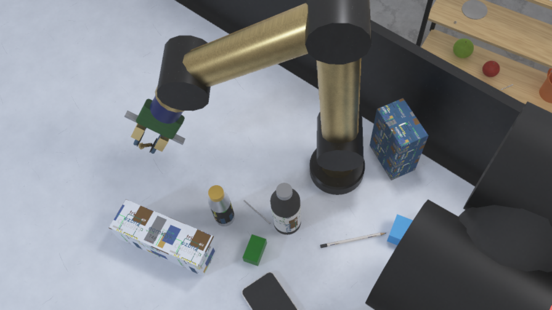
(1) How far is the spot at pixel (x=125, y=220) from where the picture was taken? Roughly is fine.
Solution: 44 inches.
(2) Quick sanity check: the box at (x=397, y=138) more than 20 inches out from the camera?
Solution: Yes.
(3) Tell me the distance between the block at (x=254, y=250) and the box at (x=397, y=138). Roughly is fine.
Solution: 14 inches.
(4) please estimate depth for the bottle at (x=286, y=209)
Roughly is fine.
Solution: 41 inches.
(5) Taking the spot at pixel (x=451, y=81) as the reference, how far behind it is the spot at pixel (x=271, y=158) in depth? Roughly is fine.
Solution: 9 inches.
